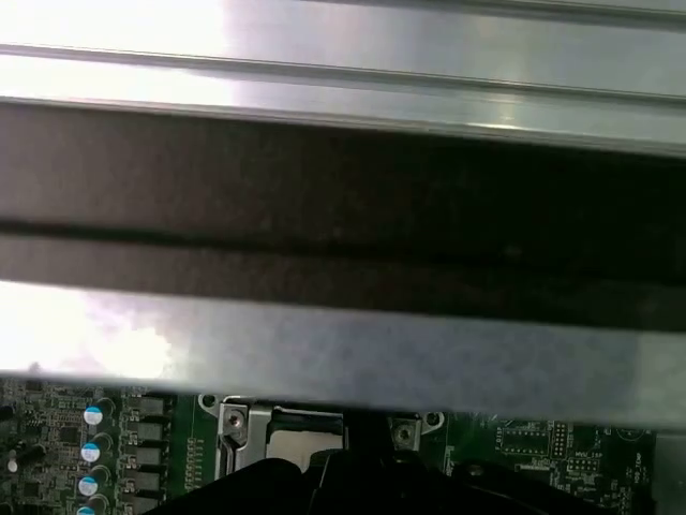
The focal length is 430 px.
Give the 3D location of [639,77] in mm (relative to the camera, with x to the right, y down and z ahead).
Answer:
(144, -89, 203)

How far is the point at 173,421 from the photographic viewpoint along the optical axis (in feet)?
0.58

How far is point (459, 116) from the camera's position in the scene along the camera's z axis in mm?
206

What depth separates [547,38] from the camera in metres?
0.20

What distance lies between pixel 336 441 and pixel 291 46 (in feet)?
0.59

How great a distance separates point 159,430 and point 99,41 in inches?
7.14

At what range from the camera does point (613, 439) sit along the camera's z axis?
0.18 meters

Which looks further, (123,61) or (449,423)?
(123,61)

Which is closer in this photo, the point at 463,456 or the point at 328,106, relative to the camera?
the point at 463,456

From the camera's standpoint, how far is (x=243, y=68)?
0.669ft

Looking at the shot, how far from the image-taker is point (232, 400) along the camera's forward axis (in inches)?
6.89

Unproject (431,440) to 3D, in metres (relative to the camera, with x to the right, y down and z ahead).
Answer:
(0.038, 0.075, 0.178)

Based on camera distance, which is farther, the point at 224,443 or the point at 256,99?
the point at 256,99

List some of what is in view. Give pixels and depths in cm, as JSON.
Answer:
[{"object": "socket", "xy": [285, 435], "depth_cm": 17.0}]

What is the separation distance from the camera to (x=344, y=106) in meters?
0.21

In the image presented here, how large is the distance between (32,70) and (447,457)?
26.2cm

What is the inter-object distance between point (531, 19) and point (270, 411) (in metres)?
0.21

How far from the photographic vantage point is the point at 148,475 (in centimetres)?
17.1
